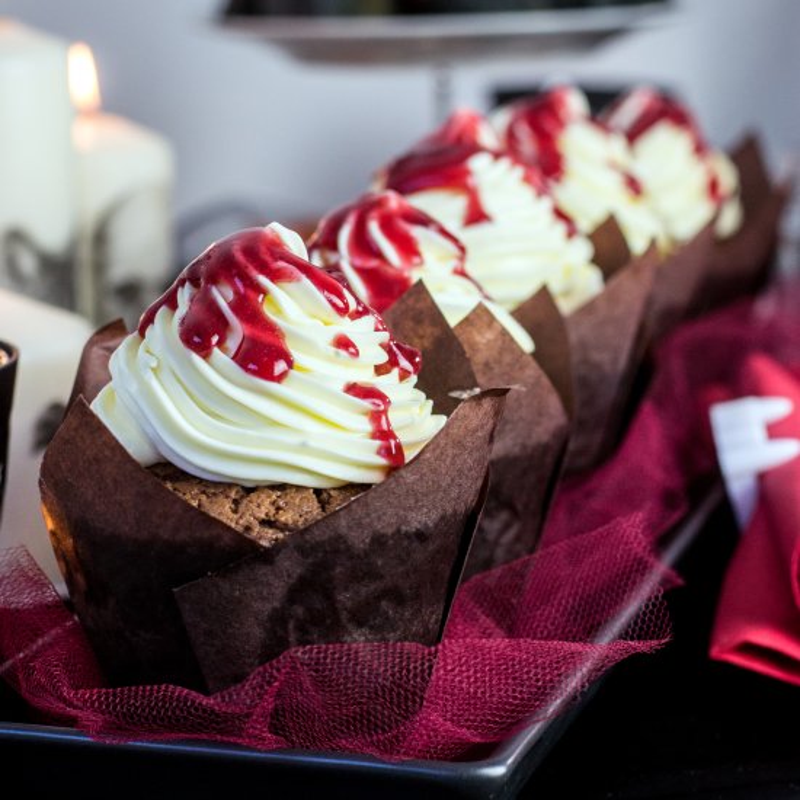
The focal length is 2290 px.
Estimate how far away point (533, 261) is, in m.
0.546
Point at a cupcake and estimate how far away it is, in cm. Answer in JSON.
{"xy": [259, 473], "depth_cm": 41.1}
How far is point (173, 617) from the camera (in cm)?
41.4
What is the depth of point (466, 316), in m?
0.478
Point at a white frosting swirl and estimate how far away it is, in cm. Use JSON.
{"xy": [258, 408], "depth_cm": 41.4}
